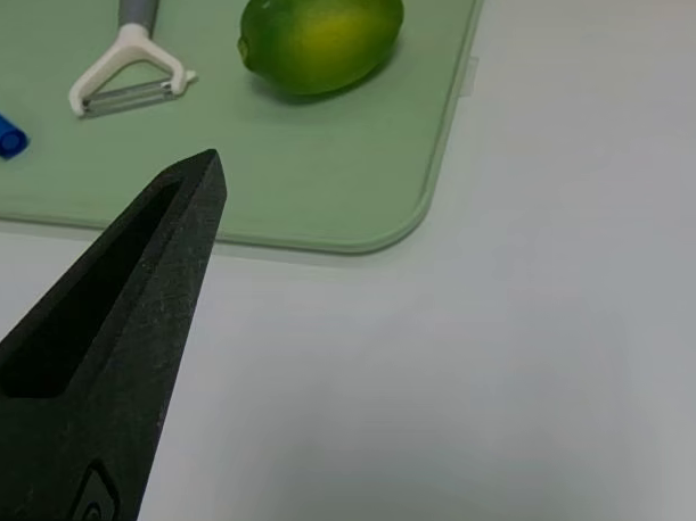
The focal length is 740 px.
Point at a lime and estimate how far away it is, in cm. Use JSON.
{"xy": [325, 14], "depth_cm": 35.4}
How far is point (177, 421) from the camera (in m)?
0.297
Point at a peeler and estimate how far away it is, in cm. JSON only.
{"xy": [132, 48], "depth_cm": 42.8}
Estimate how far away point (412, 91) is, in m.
0.392
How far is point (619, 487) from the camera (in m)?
0.260
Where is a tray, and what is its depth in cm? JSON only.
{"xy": [329, 158], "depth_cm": 37.1}
